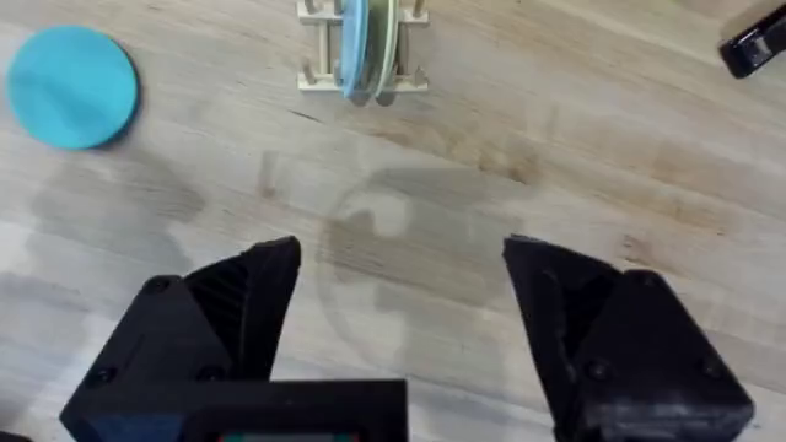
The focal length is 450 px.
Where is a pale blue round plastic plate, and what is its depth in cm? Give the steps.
Pixel: (71, 86)
Opposite edges: (11, 65), (133, 111)
Apparent size = √((133 - 11)² + (111 - 65)²) = 130 px
Physical size ≈ 11.6 cm
Distance from the camera = focal length × physical size / apparent size = 450 × 11.6 / 130 = 40.2 cm
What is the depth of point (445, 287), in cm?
46.1
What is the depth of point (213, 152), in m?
0.439
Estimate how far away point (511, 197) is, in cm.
46.4
